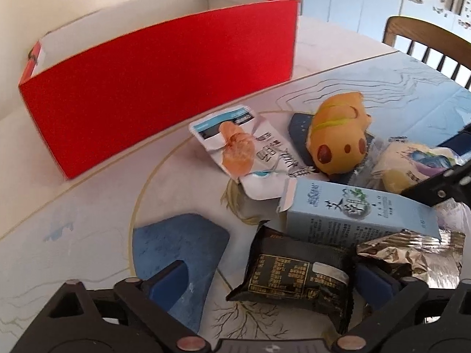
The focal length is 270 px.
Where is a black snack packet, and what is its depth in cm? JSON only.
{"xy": [289, 271], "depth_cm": 13.5}
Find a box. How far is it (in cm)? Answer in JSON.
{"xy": [324, 212], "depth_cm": 15.7}
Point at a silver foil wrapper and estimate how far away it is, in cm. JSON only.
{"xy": [435, 261], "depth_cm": 13.1}
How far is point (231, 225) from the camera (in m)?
0.190
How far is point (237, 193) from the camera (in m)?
0.207
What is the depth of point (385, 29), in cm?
67.8
